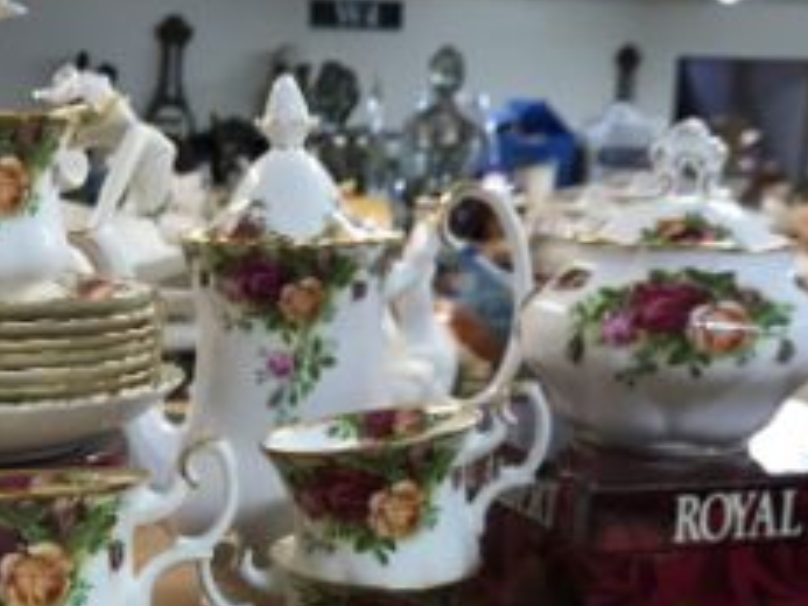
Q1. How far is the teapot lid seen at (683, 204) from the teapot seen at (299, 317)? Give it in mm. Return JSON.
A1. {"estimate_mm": 155}

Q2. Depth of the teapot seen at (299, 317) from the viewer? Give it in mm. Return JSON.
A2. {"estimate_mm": 889}

